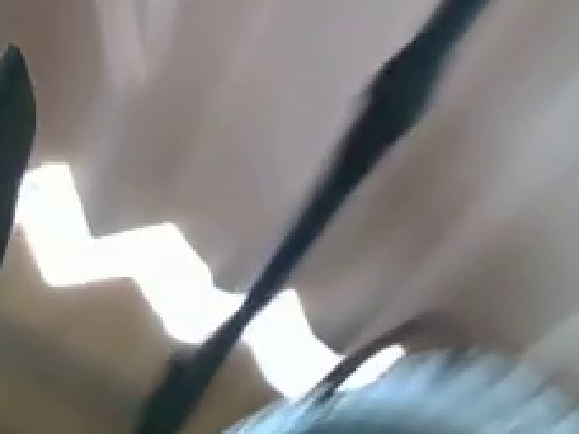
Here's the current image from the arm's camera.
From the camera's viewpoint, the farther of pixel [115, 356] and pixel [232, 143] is pixel [115, 356].
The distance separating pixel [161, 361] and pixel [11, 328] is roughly 195 millimeters.
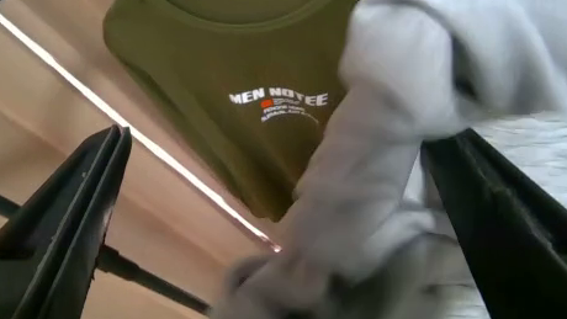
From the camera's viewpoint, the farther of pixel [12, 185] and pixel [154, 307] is pixel [154, 307].
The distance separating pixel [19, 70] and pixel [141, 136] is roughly 223 millimeters.
